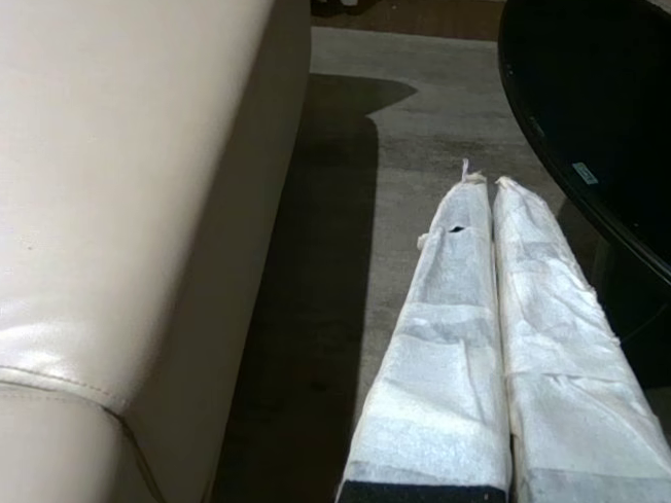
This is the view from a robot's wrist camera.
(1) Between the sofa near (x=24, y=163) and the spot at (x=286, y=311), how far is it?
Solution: Close to 20.3 inches.
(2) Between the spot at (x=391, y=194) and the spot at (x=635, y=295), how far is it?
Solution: Close to 20.8 inches.
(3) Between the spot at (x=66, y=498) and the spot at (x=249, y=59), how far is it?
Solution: Close to 16.6 inches.
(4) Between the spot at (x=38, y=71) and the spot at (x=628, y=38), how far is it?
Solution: Close to 22.2 inches.
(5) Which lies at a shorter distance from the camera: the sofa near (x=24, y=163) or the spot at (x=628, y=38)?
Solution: It looks like the sofa near (x=24, y=163) is nearer.
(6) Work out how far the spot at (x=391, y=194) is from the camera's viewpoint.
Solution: About 45.4 inches.
